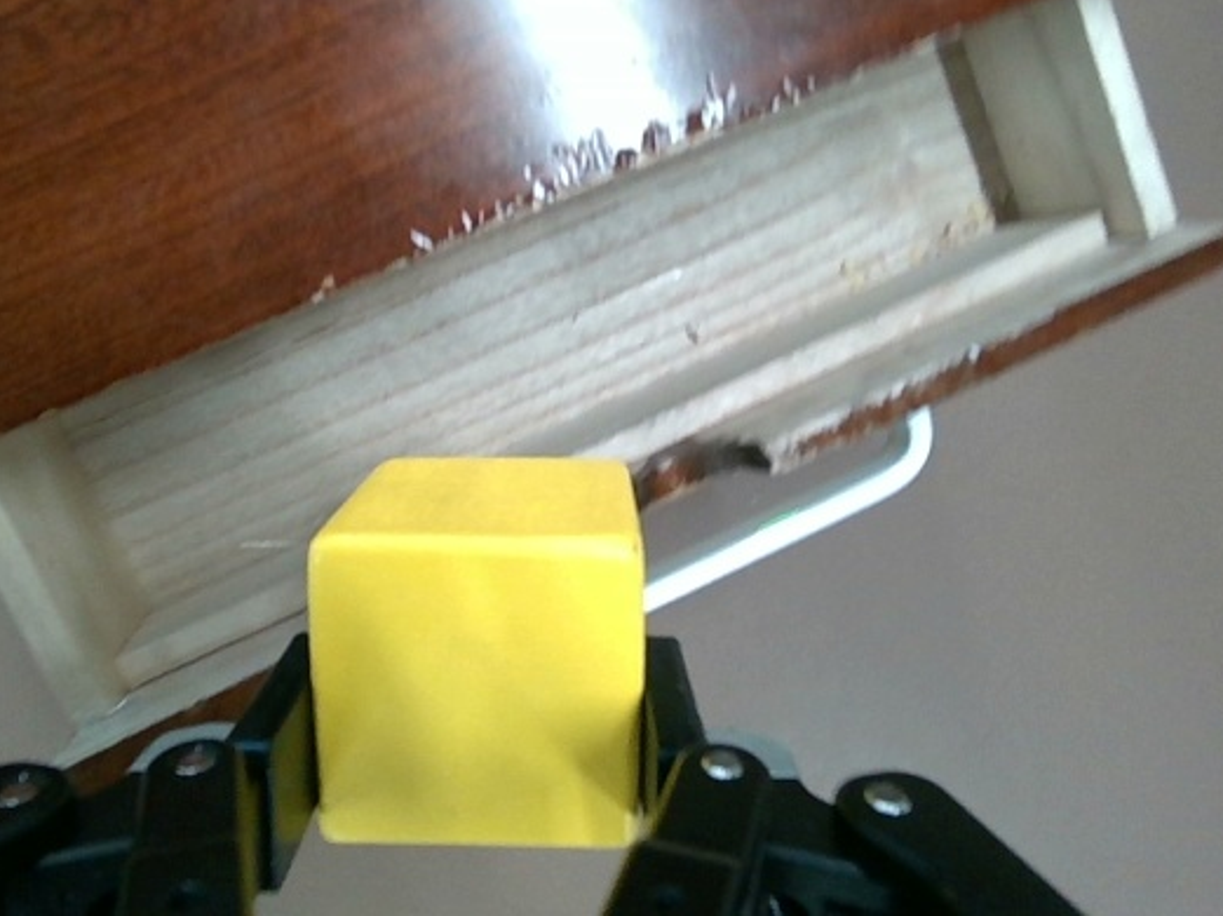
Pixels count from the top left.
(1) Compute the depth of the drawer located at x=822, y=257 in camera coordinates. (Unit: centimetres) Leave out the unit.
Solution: 29.1
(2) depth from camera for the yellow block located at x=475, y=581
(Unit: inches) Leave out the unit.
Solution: 5.2
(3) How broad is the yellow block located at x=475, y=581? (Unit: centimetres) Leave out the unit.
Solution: 4.9
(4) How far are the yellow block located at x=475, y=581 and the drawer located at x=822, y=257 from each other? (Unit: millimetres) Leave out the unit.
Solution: 197
